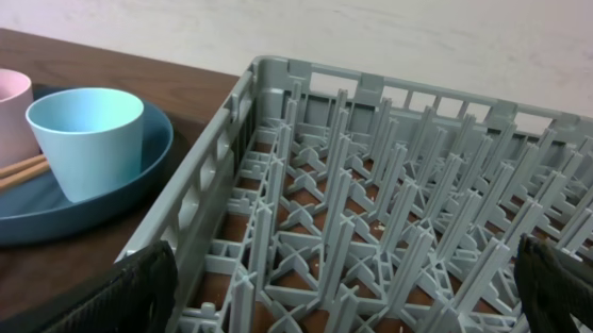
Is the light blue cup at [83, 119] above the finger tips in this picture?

yes

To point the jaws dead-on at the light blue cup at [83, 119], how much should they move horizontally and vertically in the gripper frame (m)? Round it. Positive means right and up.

[-0.22, -0.03]

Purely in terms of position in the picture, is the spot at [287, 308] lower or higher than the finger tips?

lower

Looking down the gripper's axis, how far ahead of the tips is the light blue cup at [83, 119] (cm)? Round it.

20

